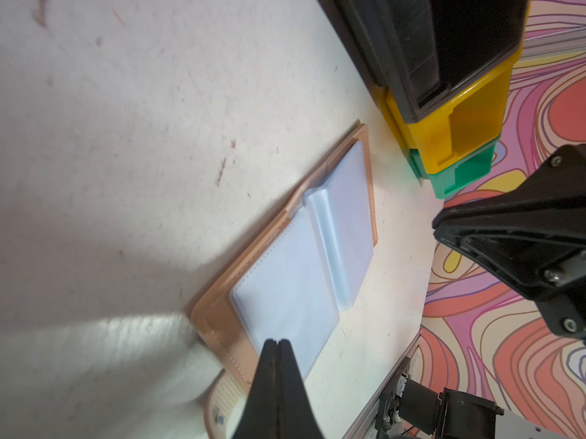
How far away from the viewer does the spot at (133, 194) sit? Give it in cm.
7 centimeters.

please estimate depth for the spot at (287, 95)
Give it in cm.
It's about 11 centimeters away.

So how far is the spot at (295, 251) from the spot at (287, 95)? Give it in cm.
It comes to 7 centimeters.

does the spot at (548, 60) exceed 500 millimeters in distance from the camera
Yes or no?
Yes

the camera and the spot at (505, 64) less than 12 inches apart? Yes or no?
Yes

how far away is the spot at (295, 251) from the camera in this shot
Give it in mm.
About 119 millimeters.

